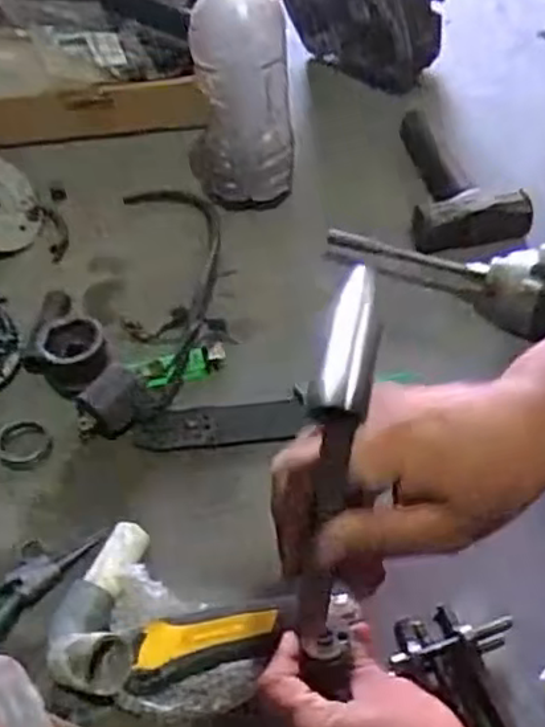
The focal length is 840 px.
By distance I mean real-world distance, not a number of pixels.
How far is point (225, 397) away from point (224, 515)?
0.112 m

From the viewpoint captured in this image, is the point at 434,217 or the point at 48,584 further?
the point at 434,217

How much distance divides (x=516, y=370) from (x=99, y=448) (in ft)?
1.149

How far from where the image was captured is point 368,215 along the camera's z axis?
36.23 inches

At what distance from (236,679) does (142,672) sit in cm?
5.8

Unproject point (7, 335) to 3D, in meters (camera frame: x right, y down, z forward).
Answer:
(-0.222, -0.021, 0.714)

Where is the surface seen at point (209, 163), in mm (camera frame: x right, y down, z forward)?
(-58, -180, 806)

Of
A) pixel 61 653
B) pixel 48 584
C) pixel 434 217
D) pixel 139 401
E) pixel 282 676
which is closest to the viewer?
pixel 282 676

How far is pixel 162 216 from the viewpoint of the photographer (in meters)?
0.837

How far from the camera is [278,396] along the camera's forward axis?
678mm

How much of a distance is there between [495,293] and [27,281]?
424 mm

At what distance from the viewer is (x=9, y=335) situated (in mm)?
712

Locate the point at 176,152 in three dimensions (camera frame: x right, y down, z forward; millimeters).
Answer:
(-102, -220, 934)

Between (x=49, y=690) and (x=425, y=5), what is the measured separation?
784mm

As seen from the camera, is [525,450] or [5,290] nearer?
[525,450]

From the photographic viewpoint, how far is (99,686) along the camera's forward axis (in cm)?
48.3

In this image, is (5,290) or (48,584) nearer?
(48,584)

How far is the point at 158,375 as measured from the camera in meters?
0.664

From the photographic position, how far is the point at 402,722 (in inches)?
16.21

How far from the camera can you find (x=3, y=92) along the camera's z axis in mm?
891

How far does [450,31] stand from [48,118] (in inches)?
17.21

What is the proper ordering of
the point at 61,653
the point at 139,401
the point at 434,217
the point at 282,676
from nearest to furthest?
the point at 282,676 < the point at 61,653 < the point at 139,401 < the point at 434,217

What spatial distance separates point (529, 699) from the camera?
0.482 m
